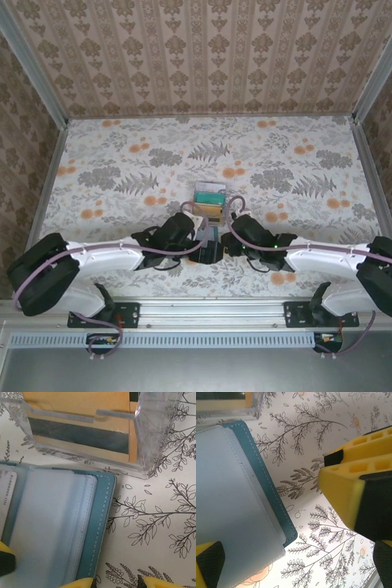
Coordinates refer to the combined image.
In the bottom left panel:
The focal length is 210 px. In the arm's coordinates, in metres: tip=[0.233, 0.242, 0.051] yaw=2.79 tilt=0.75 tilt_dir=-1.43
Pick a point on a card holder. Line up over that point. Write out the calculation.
Card holder: at (49, 524)
Spot straight below the gripper: (141, 576)
Gap right in the picture: about -0.060 m
Gap up in the picture: about 0.034 m
Picture right, in the arm's axes = (cos(yaw), sin(yaw)) = (cos(2.79), sin(2.79)) = (-0.939, 0.344)
Picture up, in the arm's axes = (-sin(yaw), cos(yaw)) = (-0.344, -0.939)
Move = gap right * picture right + gap up * picture up = -0.060 * (-0.939, 0.344) + 0.034 * (-0.344, -0.939) = (0.045, -0.053) m
Goal = tip + move = (0.233, 0.242) + (0.045, -0.053) = (0.278, 0.189) m
Distance to move = sqrt(0.045^2 + (-0.053)^2) = 0.070 m
Lined up already (within 0.02 m)? 0.070 >= 0.02, so no
